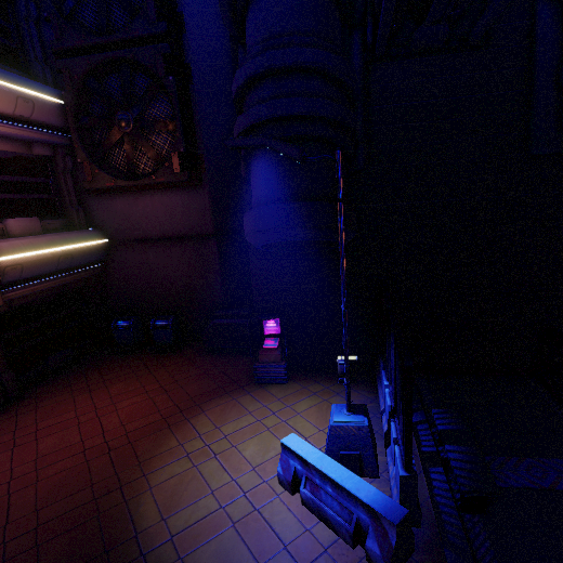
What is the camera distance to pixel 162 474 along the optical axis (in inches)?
273

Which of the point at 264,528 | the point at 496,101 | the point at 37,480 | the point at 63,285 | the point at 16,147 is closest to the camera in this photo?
the point at 264,528

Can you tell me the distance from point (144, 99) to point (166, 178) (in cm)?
249

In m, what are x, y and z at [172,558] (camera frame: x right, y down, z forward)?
(-1.65, 4.23, 5.19)

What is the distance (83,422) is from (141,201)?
7965 millimetres

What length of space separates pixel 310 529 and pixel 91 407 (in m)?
7.27

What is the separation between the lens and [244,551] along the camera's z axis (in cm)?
514

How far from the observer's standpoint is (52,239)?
38.6 feet

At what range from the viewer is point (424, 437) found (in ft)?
23.1

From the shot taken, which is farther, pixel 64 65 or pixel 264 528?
pixel 64 65

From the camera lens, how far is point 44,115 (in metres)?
11.9

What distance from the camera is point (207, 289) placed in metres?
13.8

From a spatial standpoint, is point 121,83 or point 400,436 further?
point 121,83

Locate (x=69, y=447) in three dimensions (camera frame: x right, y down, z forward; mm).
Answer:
(-4871, 3863, 8144)

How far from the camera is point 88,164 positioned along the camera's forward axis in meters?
12.5

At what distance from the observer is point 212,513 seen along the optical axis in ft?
19.3

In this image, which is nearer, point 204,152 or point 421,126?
point 421,126

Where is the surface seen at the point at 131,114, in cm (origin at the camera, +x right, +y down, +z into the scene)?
(-488, -547, 1202)

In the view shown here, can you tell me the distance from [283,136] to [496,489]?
730 centimetres

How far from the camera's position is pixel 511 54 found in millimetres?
8448

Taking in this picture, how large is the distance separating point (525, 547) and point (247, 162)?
8.94m

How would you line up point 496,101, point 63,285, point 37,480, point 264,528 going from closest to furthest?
point 264,528 < point 37,480 < point 496,101 < point 63,285

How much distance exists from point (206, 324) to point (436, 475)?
9159 millimetres
